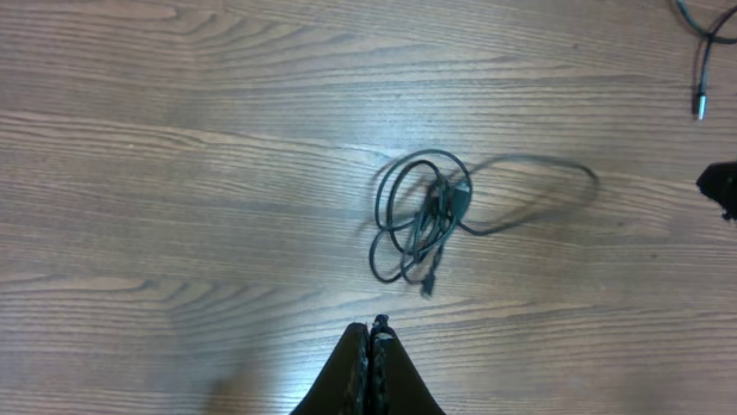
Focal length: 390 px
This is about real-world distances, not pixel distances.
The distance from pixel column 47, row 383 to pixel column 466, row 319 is 456 millimeters.
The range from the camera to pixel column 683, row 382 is 487 millimeters.
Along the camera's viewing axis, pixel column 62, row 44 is 391 millimeters out.
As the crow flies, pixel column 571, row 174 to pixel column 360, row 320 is 302 millimeters.
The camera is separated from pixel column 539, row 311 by 461 millimeters.
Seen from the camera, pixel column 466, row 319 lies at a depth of 452 millimeters.
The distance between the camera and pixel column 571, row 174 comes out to 456 millimeters.
